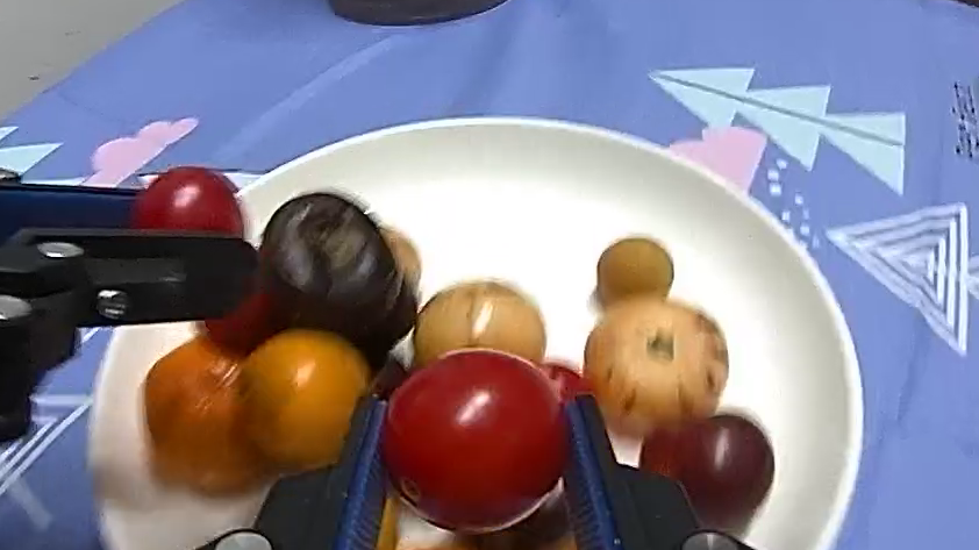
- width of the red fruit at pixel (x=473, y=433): 2.9 cm
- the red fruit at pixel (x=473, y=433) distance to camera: 10.3 cm
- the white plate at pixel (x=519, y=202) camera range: 31.2 cm
